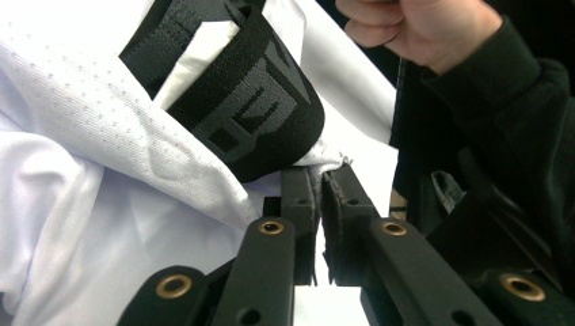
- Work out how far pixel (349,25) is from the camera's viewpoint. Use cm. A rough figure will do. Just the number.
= 23
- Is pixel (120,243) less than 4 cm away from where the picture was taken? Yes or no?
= no
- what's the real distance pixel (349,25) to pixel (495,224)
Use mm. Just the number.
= 240
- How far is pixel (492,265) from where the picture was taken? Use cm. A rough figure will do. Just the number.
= 31
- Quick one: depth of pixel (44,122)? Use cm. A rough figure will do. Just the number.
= 8
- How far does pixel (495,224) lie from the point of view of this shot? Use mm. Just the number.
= 291
